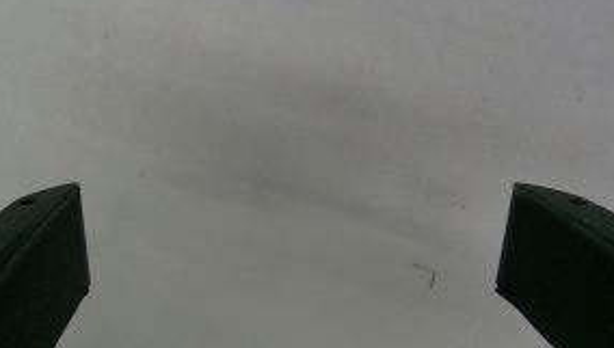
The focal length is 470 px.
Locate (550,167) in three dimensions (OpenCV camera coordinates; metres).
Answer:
(0.061, -0.002, 0.127)

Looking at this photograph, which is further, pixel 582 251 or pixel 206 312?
pixel 206 312

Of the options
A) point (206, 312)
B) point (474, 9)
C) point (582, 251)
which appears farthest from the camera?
point (206, 312)

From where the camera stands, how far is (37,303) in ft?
0.230

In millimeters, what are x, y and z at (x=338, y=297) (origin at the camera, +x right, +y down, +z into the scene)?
(9, 36, 137)

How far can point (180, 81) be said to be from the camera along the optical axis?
13.1cm

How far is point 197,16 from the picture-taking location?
0.127m

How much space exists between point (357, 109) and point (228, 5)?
45 millimetres

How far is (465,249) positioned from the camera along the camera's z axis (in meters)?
0.132

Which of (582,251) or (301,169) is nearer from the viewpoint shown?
(582,251)

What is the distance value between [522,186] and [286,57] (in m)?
0.066

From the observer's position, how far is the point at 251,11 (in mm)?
126

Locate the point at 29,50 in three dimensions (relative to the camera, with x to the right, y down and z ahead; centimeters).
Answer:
(-8.4, -3.8, 13.3)

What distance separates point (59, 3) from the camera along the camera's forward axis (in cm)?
13.0

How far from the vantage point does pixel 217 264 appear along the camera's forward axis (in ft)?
0.456

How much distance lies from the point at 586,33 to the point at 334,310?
9.5 centimetres

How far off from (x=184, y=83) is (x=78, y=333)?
0.091 metres

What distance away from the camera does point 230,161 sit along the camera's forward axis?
133 millimetres

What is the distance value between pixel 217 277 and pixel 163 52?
68 mm

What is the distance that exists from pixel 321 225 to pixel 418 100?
0.140 ft

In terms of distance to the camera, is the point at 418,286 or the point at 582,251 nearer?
the point at 582,251

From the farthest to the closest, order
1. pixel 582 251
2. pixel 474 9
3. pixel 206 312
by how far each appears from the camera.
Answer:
1. pixel 206 312
2. pixel 474 9
3. pixel 582 251

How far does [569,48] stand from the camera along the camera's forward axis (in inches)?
4.80
